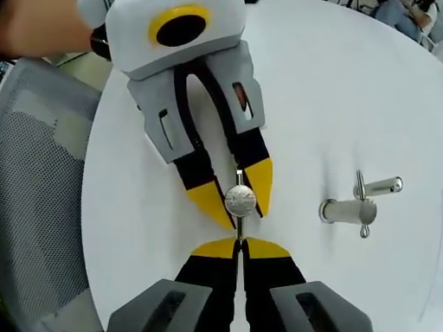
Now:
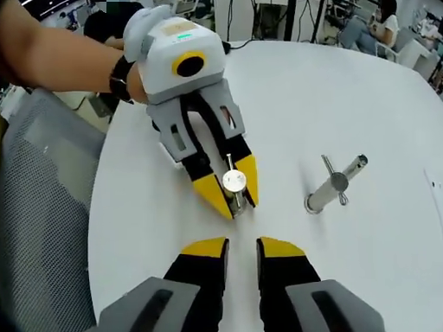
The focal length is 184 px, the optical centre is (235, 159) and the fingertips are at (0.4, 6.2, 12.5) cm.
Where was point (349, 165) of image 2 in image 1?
[379, 180]
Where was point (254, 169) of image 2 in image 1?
[270, 176]
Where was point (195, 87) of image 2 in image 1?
[199, 54]
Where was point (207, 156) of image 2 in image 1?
[208, 155]
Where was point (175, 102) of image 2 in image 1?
[166, 77]
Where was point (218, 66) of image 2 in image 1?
[232, 25]
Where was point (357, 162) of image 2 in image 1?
[391, 184]
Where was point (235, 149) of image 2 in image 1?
[248, 148]
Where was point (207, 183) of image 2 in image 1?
[205, 194]
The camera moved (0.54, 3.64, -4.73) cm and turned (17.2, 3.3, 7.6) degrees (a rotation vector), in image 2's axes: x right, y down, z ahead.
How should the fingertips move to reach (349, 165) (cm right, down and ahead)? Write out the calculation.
In image 1: (379, 180)
Lens distortion: noticeable, but triangulation still works here
With the camera's turn undone = (379, 180) rotated by (-17.2, -3.3, -7.6) degrees = (376, 217)
Disparity in y = 217 − 165 = 52 px
Pixels from centre = 217 − 159 = 58 px
Depth = (focal length × move down − pixels from centre × move ahead) / disparity = (184 × 3.64 − 58 × (-4.73)) / 52 = (669.76 − (-274.34)) / 52 = 944.1 / 52 = 18.2 cm
Right of the camera ≈ 13.1 cm
Down from the camera ≈ 0.7 cm
From the fingertips = (right, down, depth) − fingertips = (13.1, 0.7, 18.2) − (0.4, 6.2, 12.5) = (12.7, -5.5, 5.7) cm
Between the fingers? no
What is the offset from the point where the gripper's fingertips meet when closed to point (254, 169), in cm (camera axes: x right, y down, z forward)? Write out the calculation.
In image 1: (270, 176)
Lens distortion: small
With the camera's turn undone = (270, 176) rotated by (-17.2, -3.3, -7.6) degrees = (267, 230)
Disparity in y = 230 − 169 = 61 px
Pixels from centre = 230 − 159 = 71 px
Depth = (focal length × move down − pixels from centre × move ahead) / disparity = (184 × 3.64 − 71 × (-4.73)) / 61 = (669.76 − (-335.83)) / 61 = 1005.59 / 61 = 16.5 cm
Right of the camera = (x − centre x) × depth / focal length = (254 − 235) × 16.5 / 184 = 1.7 cm
Down from the camera = (y − centre y) × depth / focal length = (169 − 159) × 16.5 / 184 = 0.9 cm
From the fingertips = (right, down, depth) − fingertips = (1.7, 0.9, 16.5) − (0.4, 6.2, 12.5) = (1.3, -5.3, 4.0) cm
Between the fingers? no
